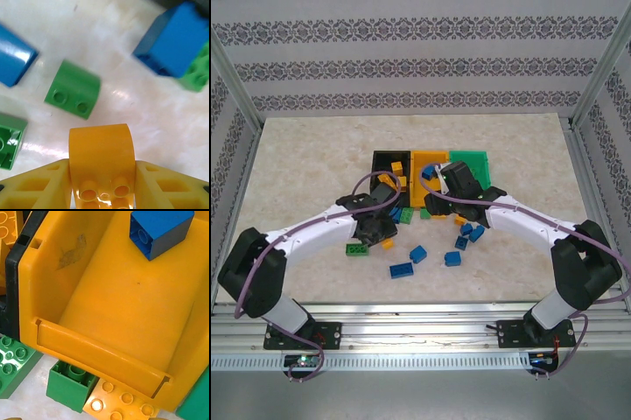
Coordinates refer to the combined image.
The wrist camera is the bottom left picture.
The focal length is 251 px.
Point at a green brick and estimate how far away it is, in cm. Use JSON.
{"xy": [4, 365], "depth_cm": 19.7}
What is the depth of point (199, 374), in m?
0.14
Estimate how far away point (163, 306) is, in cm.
20.8
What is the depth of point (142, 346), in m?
0.20
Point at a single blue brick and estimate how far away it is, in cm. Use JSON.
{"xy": [161, 222], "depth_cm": 19.2}
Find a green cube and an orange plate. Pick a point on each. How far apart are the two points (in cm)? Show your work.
Green cube: at (72, 384), depth ≈ 17.8 cm
Orange plate: at (125, 412), depth ≈ 17.7 cm
Gap in the image plane ≈ 4.3 cm
Depth gap = 17.8 - 17.7 = 0.1 cm
Total distance = √(gap in the image plane² + depth gap²) = √(4.3² + 0.1²) = 4.3 cm
